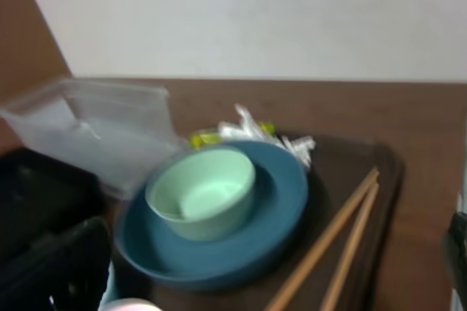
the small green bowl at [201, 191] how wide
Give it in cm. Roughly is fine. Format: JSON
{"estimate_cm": 11}

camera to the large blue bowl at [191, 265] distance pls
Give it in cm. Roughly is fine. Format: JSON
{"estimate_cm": 34}

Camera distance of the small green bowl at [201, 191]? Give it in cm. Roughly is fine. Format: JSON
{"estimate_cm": 43}

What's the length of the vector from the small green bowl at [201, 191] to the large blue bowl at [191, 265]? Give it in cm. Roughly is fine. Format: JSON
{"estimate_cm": 10}

